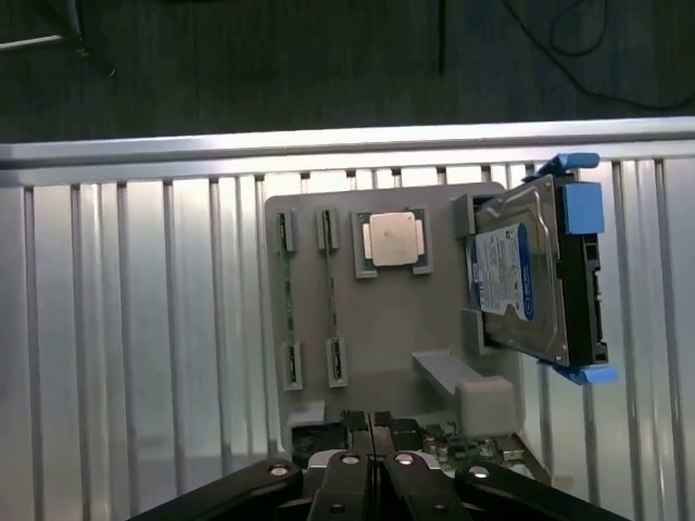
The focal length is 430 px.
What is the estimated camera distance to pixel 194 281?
36.7 cm

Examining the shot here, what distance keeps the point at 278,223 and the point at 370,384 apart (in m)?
0.155

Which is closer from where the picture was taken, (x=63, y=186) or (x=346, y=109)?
(x=63, y=186)

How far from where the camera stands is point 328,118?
1214 mm

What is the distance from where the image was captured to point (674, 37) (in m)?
1.289

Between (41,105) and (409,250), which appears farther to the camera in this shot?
(41,105)

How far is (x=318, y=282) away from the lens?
362mm

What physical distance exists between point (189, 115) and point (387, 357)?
1086mm

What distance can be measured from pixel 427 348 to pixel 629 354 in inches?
7.29

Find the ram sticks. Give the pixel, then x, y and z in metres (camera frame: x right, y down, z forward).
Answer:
(288, 294), at (-0.048, 0.024, 0.356)

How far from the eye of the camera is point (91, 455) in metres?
0.359

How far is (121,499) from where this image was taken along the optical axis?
0.358m

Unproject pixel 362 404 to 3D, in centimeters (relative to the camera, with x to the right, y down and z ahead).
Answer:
(1.3, 11.6, 35.8)

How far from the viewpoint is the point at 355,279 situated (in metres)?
0.362

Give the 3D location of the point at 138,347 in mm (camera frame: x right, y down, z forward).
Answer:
(-178, 70, 363)

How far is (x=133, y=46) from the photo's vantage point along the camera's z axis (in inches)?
47.56

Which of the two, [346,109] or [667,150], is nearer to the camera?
[667,150]

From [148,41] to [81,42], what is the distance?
0.598 feet

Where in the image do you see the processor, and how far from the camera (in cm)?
[393, 238], 35.2 cm
